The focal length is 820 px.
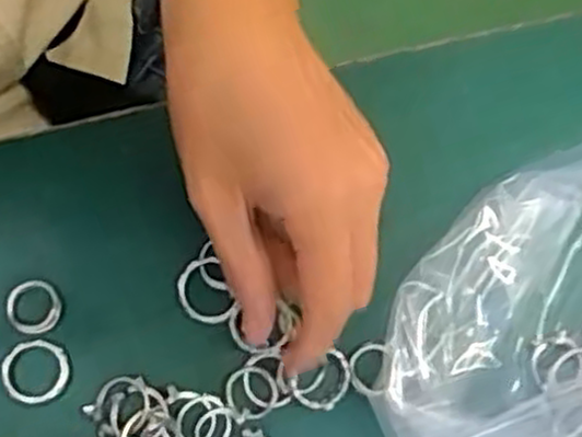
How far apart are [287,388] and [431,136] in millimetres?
120

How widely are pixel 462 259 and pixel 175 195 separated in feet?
0.390

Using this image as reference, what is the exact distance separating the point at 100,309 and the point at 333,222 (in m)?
0.110

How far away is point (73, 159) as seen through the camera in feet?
1.131

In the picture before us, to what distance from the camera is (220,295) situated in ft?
1.052

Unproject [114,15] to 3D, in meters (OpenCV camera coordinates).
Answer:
(-0.091, -0.105, 0.429)

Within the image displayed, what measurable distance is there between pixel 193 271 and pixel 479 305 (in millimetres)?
110

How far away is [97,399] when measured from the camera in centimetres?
31.0

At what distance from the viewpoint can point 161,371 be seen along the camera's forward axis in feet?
1.029

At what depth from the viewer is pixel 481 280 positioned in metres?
0.308

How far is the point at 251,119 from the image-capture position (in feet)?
0.856

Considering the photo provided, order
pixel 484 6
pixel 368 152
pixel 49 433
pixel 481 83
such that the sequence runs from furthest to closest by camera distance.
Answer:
pixel 484 6, pixel 481 83, pixel 49 433, pixel 368 152

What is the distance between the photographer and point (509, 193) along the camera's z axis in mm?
320

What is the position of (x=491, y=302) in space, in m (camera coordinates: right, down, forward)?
(0.076, 0.032, 0.308)

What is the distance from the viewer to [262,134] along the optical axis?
26.1cm

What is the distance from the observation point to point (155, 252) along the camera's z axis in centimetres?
33.2

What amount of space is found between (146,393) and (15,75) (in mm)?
153

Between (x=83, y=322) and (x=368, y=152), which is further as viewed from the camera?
(x=83, y=322)

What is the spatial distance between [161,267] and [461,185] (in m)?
0.126

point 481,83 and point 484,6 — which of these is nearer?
point 481,83

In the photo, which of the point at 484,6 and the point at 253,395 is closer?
the point at 253,395

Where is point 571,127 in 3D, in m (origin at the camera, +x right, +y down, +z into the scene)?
(0.118, -0.038, 0.342)

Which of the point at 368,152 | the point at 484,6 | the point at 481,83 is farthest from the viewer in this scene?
the point at 484,6
